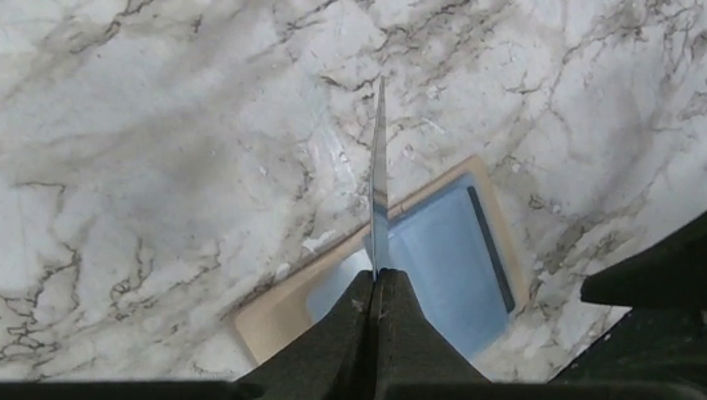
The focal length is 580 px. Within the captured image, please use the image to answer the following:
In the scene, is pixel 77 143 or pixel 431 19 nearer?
pixel 77 143

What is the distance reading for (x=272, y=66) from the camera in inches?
10.27

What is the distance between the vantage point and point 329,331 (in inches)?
3.93

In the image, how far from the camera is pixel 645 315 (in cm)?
41.7

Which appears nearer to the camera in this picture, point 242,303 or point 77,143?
point 77,143

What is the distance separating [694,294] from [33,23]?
31.9 cm

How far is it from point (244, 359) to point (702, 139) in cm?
36.8

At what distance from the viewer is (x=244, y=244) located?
267 mm

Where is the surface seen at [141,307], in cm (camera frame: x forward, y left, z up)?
(25.1, 8.9, -4.6)

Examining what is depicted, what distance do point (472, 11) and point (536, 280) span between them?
6.67 inches

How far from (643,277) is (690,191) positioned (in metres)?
0.18

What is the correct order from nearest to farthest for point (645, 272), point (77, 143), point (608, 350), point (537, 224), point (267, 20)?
point (77, 143), point (267, 20), point (645, 272), point (537, 224), point (608, 350)

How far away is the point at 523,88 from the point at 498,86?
19 millimetres

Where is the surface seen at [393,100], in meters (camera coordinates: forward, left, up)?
(0.290, -0.021, 0.050)

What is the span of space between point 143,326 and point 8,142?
0.293ft

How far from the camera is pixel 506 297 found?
0.33m

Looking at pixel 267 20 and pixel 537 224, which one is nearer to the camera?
pixel 267 20

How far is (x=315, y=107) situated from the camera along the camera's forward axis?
27.3 centimetres

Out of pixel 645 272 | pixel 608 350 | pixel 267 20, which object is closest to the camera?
pixel 267 20

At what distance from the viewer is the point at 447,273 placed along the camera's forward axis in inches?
12.10

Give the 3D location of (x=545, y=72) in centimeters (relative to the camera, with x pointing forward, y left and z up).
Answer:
(33.4, -11.5, 7.6)

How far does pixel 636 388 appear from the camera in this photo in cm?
3.2

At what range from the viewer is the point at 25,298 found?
231mm
